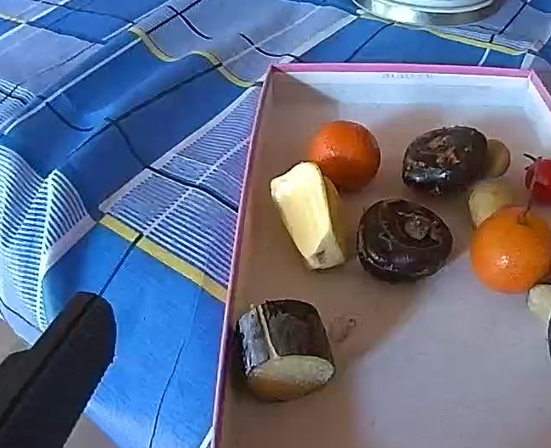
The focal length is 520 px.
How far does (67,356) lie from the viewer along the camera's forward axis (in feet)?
0.298

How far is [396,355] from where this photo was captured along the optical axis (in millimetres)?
219

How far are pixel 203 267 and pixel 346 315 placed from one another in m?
0.074

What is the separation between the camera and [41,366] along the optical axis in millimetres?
84

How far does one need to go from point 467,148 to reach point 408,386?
0.425ft

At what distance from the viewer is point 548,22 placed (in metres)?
0.451

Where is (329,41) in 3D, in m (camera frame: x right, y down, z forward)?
(0.045, -0.155, 0.424)

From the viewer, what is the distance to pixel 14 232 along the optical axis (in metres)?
0.296

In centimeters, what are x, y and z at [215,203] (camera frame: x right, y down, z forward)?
(-3.3, -1.1, 28.7)

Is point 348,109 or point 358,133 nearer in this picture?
point 358,133

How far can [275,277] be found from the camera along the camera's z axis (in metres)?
0.252

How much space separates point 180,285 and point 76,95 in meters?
0.199

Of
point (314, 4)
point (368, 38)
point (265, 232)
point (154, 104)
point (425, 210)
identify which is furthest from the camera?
point (314, 4)

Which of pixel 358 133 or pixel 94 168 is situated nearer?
pixel 358 133

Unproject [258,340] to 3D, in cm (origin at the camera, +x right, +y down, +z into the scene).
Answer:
(-0.7, 4.4, 19.1)

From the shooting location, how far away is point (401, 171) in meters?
0.300

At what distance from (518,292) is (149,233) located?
0.189m

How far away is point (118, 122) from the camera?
0.318 meters

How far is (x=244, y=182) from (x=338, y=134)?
57 mm

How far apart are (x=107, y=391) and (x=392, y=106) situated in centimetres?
25.6

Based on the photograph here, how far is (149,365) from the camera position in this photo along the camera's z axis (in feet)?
0.761

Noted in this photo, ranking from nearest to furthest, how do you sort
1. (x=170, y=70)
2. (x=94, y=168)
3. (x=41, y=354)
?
(x=41, y=354)
(x=94, y=168)
(x=170, y=70)

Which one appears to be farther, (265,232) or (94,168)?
(94,168)
